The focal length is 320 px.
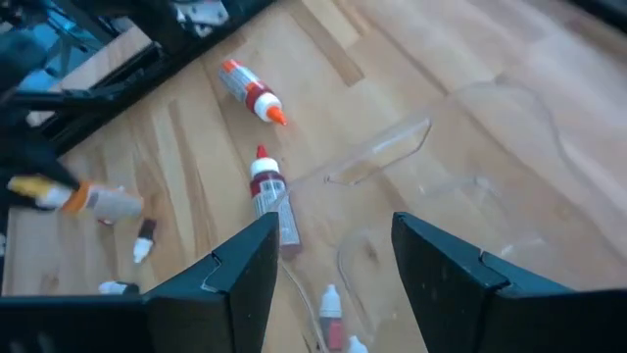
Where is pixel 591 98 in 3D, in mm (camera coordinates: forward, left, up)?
(255, -226, 63)

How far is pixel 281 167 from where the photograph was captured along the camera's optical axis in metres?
0.34

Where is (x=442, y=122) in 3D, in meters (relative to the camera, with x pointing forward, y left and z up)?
(0.292, -0.120, 0.050)

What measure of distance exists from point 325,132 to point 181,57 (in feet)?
0.87

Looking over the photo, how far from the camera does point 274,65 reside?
401 millimetres

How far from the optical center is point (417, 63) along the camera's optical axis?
0.33 meters

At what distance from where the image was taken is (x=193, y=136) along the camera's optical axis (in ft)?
1.32

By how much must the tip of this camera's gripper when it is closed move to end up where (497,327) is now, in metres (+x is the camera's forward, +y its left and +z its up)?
(-0.051, -0.023, -0.009)

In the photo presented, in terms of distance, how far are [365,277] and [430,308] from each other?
18.9 cm

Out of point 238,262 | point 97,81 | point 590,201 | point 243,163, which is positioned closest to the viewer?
point 238,262

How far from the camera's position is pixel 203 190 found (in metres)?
0.36

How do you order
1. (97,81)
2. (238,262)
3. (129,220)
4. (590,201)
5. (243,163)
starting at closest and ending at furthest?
(238,262), (590,201), (243,163), (129,220), (97,81)

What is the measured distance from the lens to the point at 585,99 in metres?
0.26

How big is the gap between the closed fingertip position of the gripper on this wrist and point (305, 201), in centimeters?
20.2

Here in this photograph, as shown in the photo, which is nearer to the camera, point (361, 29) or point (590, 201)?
point (590, 201)

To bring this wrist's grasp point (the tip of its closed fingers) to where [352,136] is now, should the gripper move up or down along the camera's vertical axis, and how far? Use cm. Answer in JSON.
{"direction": "up", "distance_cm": 5.8}

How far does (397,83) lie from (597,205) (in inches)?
7.59

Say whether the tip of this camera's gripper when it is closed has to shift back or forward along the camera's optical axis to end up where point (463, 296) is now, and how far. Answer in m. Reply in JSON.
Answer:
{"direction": "back", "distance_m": 0.042}

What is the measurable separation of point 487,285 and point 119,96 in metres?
0.52

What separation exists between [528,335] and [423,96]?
0.29 m

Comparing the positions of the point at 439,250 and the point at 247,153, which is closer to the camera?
the point at 439,250

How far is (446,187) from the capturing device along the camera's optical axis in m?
0.27

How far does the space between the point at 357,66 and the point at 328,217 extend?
174 millimetres

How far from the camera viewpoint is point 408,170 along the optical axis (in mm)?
287

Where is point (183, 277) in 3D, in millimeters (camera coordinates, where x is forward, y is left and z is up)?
(64, 26, -20)

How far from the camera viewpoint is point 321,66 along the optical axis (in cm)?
37.2

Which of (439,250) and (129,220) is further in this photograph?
(129,220)
